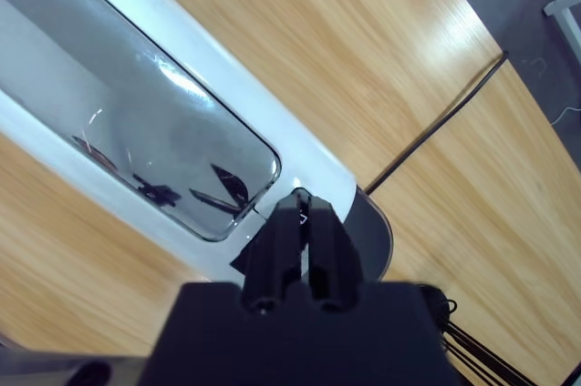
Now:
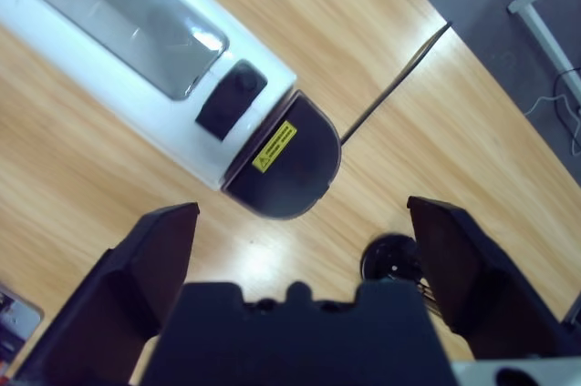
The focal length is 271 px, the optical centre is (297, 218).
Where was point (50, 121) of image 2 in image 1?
hidden
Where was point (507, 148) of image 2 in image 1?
[550, 195]
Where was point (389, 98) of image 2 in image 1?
[432, 138]
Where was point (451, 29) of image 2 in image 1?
[507, 60]
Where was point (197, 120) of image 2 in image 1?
[234, 263]
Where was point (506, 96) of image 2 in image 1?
[556, 138]
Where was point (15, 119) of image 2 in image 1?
[4, 153]
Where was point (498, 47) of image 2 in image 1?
[529, 51]
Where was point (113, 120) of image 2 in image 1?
hidden
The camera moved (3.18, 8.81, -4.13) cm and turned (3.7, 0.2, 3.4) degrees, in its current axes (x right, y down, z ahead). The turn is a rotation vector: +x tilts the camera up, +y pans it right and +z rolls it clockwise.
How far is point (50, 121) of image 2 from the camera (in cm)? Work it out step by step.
Match in image 1: hidden, so can't triangulate
Depth: about 32.5 cm
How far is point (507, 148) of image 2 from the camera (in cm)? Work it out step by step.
Match in image 1: (550, 195)
Lens distortion: small
Without the rotation = (550, 195) rotated by (-3.7, -0.2, -3.4) degrees = (546, 198)
Parallax in y = 198 - 148 = 50 px
Pixels from centre = 198 - 218 = -20 px
Depth = (focal length * move down - pixels from centre * move ahead) / parallax = (271 * 8.81 - (-20) * (-4.13)) / 50 = (2387.51 - 82.6) / 50 = 2304.91 / 50 = 46.1 cm
